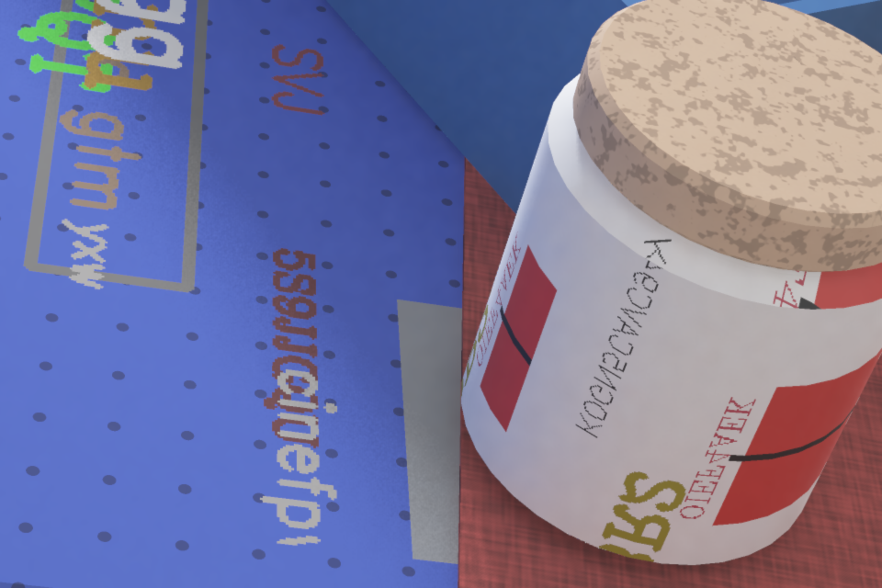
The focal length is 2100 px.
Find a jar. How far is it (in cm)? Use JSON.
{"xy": [688, 282], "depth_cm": 40.8}
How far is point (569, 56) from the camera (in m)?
0.516
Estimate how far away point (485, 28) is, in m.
0.542
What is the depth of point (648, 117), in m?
0.411
